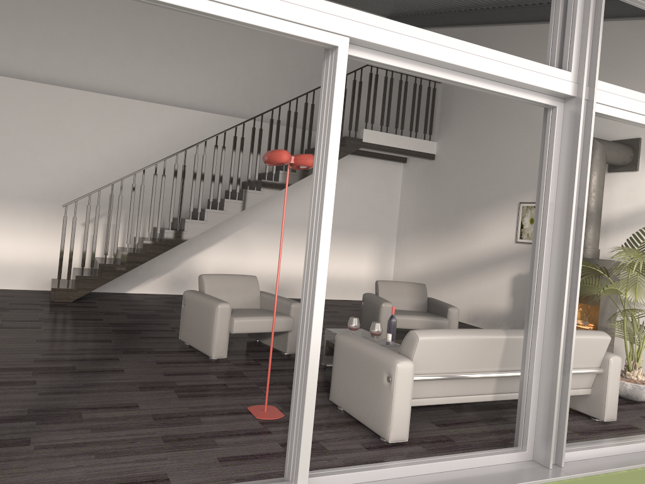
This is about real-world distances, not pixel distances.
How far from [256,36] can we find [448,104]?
12.5ft

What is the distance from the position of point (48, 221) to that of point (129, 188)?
4.08 ft

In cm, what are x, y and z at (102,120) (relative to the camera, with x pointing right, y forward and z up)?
(-334, 846, 151)

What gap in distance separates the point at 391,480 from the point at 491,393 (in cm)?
131

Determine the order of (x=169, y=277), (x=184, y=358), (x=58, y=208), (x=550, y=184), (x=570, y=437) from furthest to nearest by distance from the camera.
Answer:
(x=169, y=277) → (x=58, y=208) → (x=184, y=358) → (x=570, y=437) → (x=550, y=184)

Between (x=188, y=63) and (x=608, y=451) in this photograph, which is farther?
(x=188, y=63)

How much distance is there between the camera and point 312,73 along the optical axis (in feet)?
36.2

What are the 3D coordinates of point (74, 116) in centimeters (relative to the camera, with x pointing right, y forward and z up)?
(-369, 829, 155)

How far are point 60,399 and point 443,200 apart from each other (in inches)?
284

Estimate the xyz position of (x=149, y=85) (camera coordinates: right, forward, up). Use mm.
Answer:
(-3005, 9700, 2345)

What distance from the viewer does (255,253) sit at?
31.4 feet

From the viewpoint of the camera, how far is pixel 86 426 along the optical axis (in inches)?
130

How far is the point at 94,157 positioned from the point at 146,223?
1.25 m

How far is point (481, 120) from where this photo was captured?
8.93 m

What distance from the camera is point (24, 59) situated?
886cm

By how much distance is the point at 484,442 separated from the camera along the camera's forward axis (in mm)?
3664

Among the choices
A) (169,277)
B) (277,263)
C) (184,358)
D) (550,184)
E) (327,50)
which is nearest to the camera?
(327,50)

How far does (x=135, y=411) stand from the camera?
363cm

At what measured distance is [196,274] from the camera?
915 cm

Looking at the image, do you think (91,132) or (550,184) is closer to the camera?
(550,184)

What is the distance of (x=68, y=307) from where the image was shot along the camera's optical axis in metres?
7.04

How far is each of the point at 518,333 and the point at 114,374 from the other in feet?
10.0

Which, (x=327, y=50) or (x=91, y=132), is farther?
(x=91, y=132)
